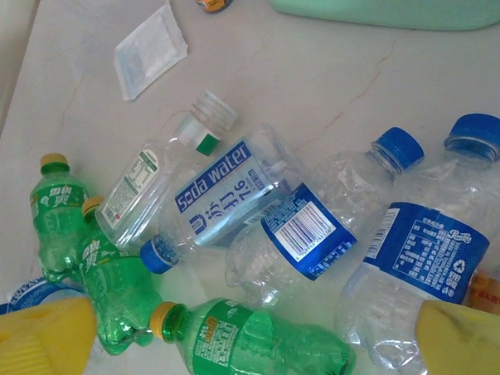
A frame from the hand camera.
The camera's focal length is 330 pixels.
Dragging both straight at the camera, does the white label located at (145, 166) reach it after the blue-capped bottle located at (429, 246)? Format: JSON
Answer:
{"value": "yes"}
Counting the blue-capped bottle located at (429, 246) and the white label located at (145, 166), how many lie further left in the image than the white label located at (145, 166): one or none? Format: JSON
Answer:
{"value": "none"}
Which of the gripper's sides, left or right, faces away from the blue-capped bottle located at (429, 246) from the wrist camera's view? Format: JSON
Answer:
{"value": "left"}
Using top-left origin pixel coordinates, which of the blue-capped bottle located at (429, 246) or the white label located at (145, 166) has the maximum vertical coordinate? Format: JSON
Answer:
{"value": "the blue-capped bottle"}
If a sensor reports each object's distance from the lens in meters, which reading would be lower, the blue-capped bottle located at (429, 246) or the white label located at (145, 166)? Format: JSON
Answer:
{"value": "the blue-capped bottle"}
